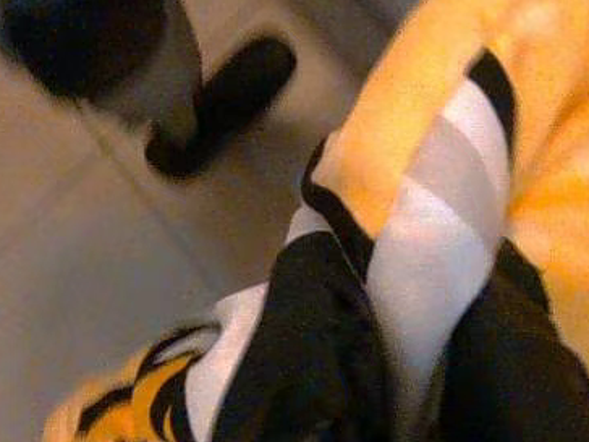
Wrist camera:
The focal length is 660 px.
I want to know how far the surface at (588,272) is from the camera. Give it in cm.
10cm
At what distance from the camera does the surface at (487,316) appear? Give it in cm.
7cm
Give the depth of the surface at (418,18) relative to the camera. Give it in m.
0.09m
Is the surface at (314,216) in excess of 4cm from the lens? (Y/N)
Y
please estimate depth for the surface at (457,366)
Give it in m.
0.07m
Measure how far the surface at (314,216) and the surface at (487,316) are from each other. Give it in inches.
1in
